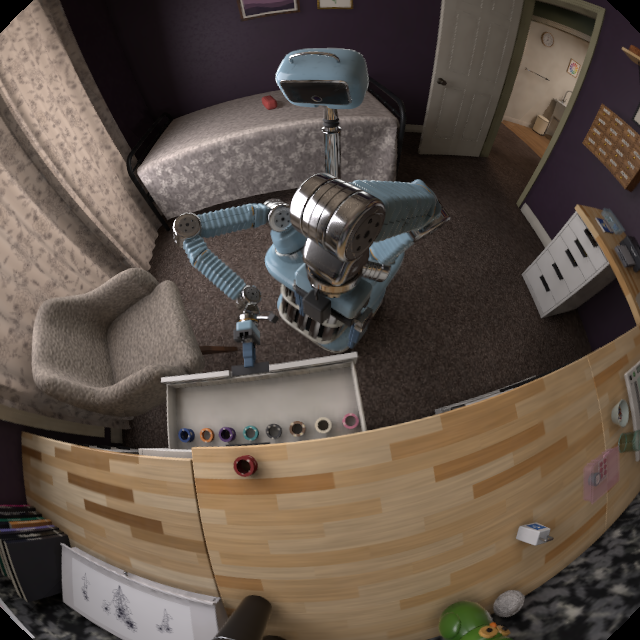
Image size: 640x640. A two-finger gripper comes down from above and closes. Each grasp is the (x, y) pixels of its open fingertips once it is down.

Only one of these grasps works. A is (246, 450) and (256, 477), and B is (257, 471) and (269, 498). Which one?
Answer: A

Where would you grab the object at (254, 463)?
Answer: [[241, 451], [253, 478]]

